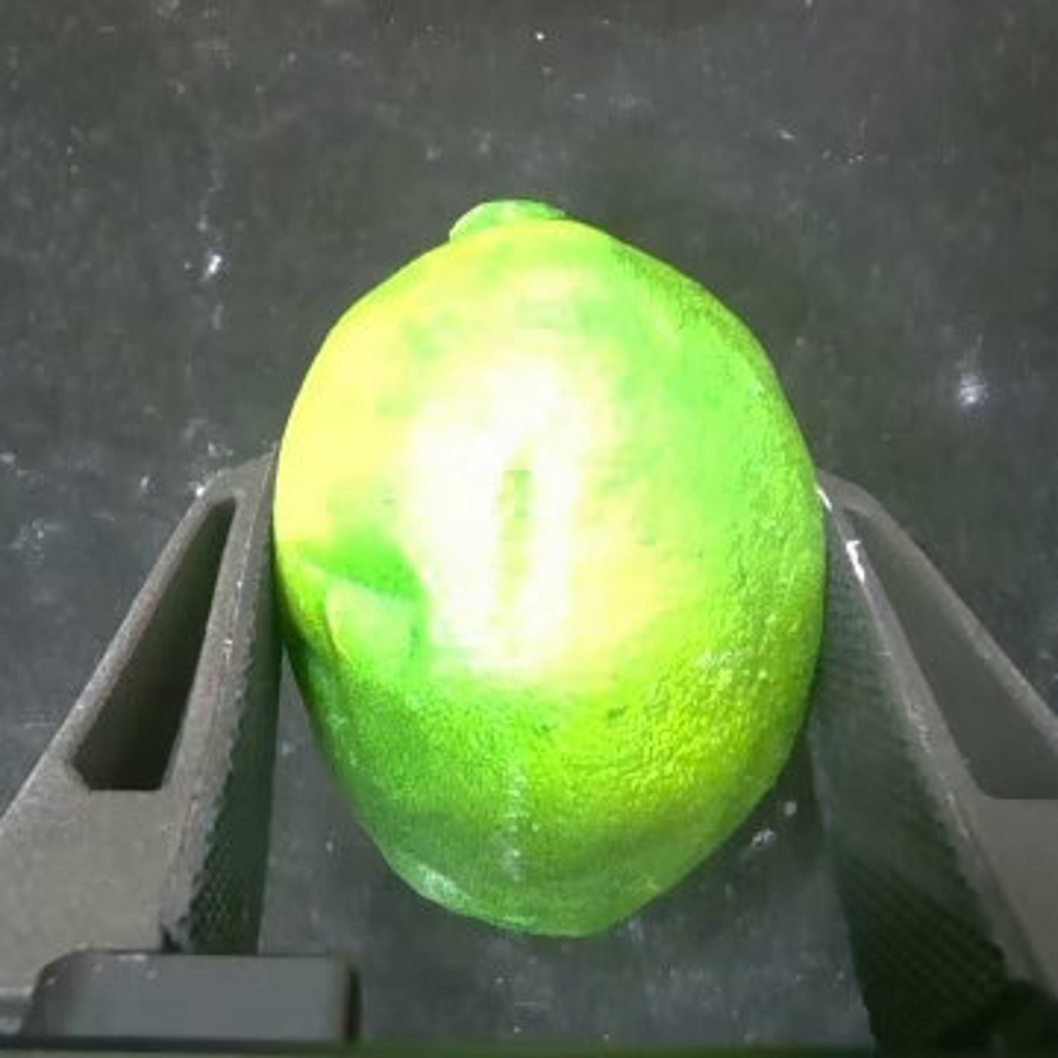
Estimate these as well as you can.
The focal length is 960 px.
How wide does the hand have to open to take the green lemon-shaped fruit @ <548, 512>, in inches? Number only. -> 2.4
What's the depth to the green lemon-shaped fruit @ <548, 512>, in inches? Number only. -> 3.4
